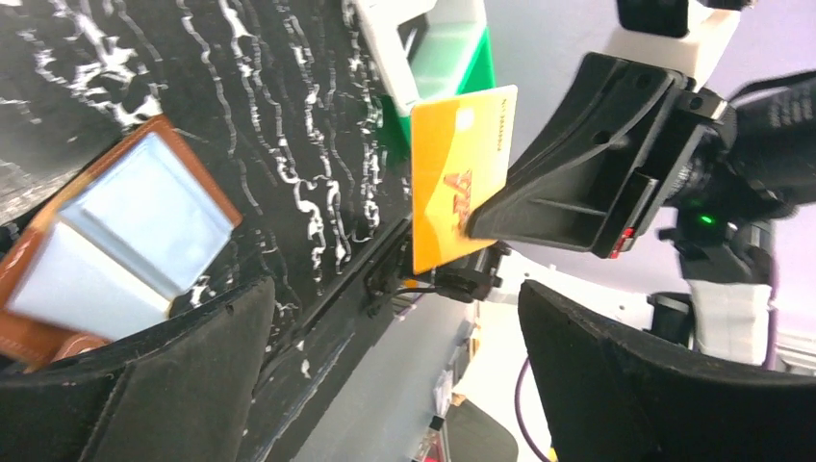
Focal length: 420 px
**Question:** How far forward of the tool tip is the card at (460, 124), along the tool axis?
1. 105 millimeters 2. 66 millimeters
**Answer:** 2

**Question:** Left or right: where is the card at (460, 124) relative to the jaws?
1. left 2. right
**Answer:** 2

